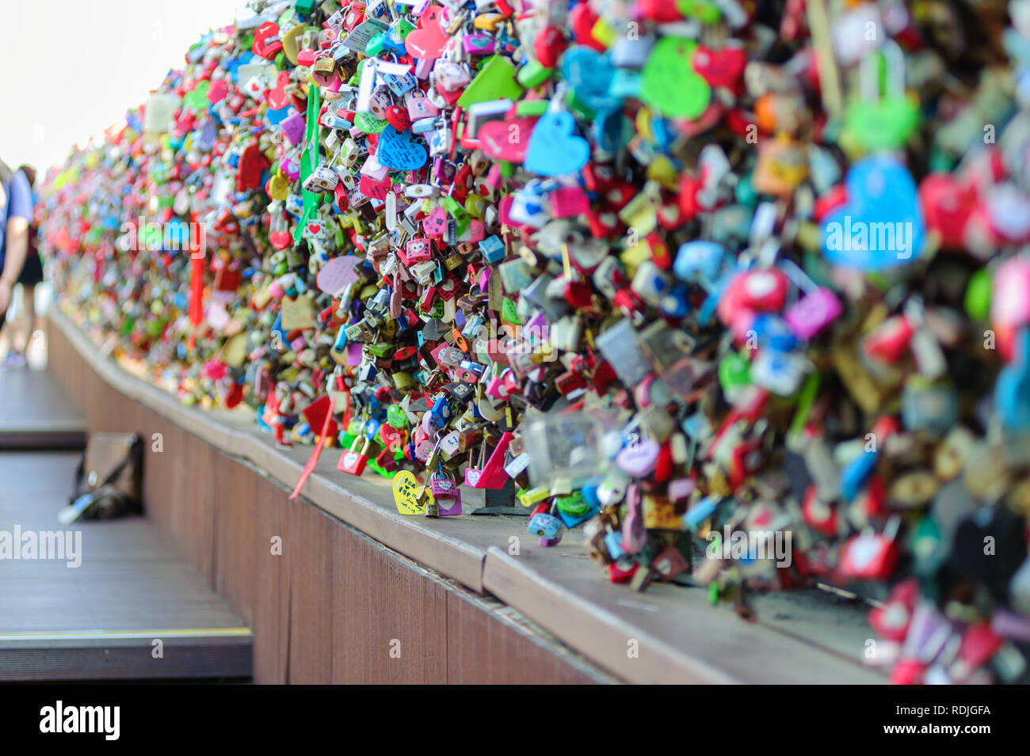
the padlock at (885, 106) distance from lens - 4.7 feet.
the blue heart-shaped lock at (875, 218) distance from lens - 4.7 feet.
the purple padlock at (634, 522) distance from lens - 6.1 feet.
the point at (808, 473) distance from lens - 5.1 feet.
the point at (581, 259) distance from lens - 6.1 feet.
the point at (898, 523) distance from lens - 4.9 feet.
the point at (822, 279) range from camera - 5.0 feet.
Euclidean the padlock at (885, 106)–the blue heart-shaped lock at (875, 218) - 0.3 feet.
